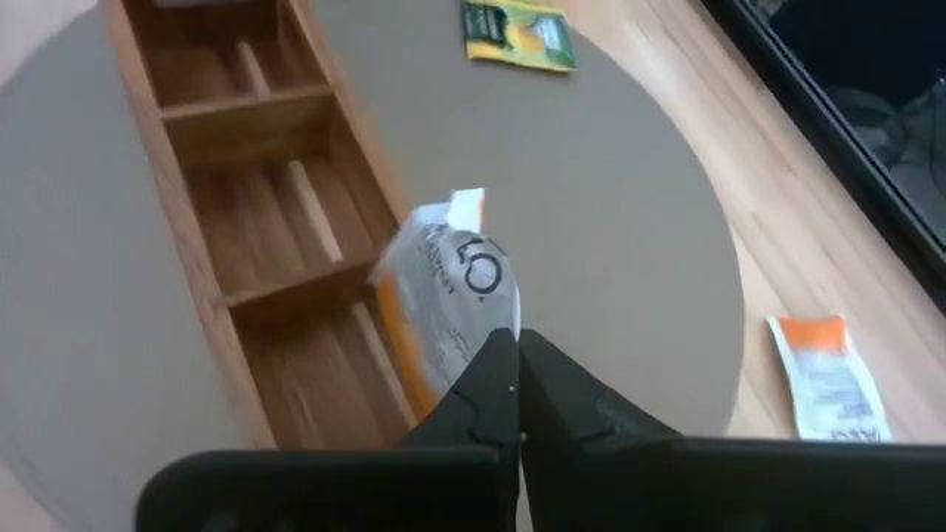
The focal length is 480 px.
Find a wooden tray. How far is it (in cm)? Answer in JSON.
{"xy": [284, 212], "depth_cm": 21.1}
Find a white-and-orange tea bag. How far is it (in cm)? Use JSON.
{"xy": [835, 398], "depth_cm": 26.6}
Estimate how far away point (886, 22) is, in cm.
168.1
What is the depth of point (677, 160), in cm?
31.5
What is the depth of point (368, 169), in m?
0.188
